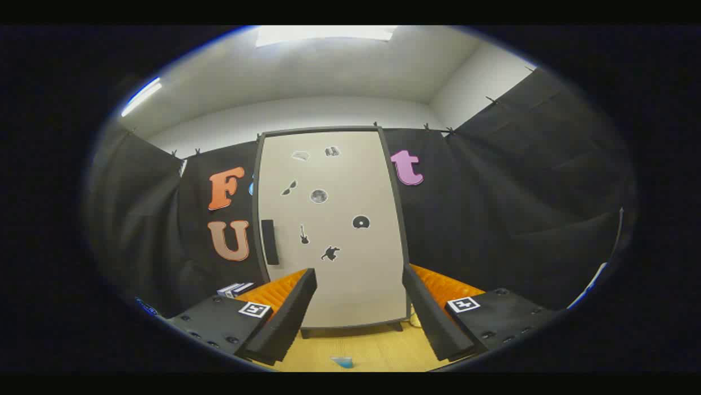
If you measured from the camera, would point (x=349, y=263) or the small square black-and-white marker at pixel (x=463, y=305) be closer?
The small square black-and-white marker at pixel (x=463, y=305).

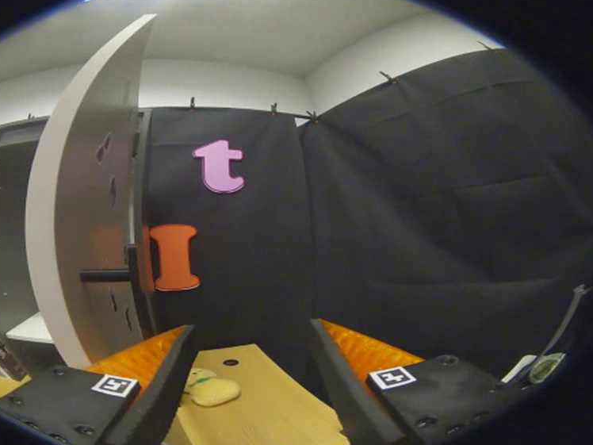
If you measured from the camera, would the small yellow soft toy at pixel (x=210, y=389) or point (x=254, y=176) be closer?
The small yellow soft toy at pixel (x=210, y=389).

